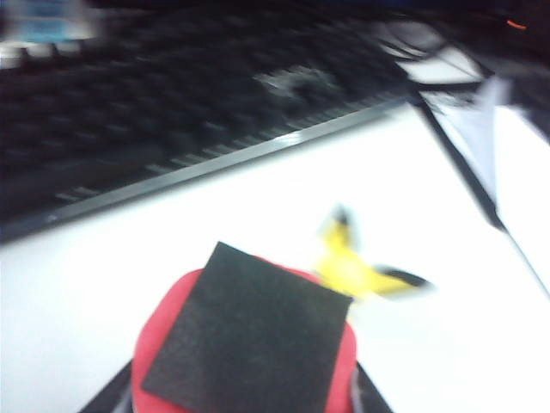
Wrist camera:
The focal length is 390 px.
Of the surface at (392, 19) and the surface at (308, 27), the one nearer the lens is the surface at (308, 27).
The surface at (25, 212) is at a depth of 21.5 cm.
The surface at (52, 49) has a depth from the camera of 27.0 cm.
